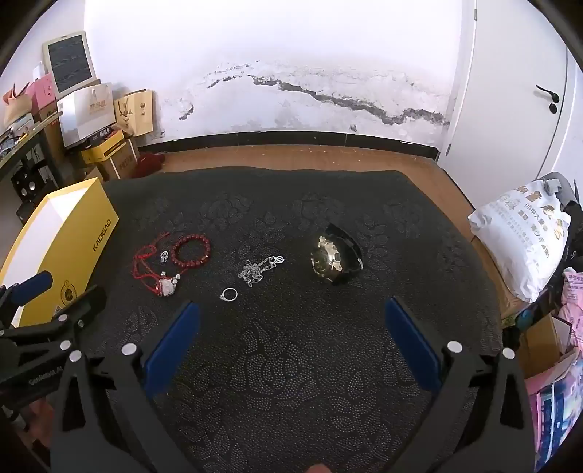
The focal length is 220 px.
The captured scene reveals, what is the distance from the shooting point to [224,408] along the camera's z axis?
17.3 centimetres

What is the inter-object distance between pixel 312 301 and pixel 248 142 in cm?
152.1

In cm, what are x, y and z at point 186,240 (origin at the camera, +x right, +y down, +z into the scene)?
(-16.7, 0.3, 32.3)

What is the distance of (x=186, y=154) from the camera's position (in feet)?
4.86

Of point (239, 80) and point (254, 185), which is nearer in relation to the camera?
point (254, 185)

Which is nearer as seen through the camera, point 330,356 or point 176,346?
point 176,346

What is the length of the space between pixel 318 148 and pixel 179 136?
1072mm

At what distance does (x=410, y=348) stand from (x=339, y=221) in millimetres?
291

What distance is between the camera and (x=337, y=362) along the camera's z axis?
213 mm

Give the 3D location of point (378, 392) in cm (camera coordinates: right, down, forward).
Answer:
(9.2, 16.6, 18.6)

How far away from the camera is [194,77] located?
1.12m

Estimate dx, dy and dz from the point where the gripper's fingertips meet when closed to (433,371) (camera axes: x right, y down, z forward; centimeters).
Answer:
(4.9, 1.1, -7.2)

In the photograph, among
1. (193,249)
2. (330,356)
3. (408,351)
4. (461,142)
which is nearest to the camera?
(408,351)

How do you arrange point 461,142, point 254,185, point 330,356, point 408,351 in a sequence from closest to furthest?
point 408,351, point 330,356, point 254,185, point 461,142

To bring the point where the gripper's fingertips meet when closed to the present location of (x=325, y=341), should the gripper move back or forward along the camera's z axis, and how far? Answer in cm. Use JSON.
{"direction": "forward", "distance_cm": 10.1}

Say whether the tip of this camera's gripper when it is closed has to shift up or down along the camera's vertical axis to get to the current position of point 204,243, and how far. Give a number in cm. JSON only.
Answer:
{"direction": "up", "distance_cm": 2.9}

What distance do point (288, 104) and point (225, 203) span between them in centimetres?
127.0

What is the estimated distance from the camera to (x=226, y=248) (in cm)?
31.7

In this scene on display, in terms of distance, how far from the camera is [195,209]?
37.7 cm

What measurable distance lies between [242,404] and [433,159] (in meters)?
2.02

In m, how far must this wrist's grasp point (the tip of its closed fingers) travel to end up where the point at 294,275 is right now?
0.16

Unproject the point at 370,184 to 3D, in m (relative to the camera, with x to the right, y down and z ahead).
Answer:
(0.161, -0.113, 0.437)

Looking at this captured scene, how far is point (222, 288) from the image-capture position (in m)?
0.27

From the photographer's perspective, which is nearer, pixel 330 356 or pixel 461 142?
pixel 330 356

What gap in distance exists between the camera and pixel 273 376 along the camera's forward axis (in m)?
0.20

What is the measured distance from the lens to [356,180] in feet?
1.46

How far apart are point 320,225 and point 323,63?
134.2cm
